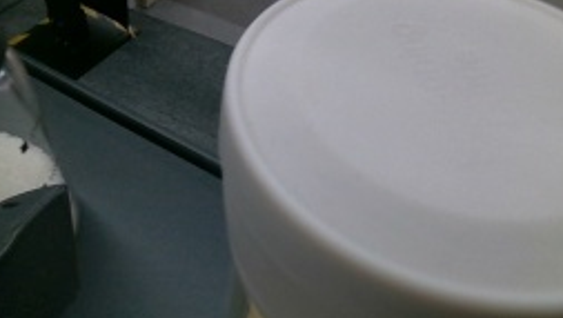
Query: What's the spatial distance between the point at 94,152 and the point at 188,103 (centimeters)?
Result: 141.4 centimeters
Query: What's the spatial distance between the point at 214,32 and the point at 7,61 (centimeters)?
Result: 181.1 centimeters
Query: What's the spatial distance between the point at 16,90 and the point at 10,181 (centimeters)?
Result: 3.3 centimeters
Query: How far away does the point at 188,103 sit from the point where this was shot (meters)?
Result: 1.638 meters
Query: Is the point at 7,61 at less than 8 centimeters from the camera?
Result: No
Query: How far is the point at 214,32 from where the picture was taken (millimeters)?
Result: 1895 millimeters
